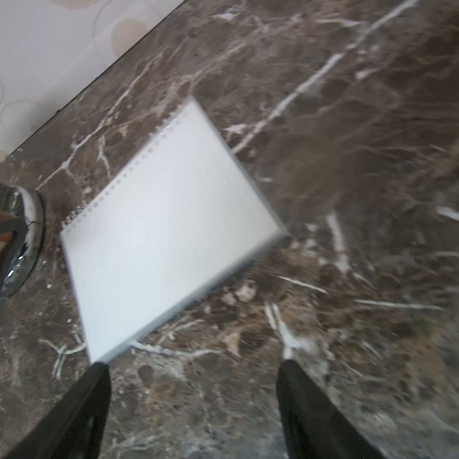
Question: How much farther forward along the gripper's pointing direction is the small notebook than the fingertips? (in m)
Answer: 0.149

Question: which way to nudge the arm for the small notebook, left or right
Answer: left

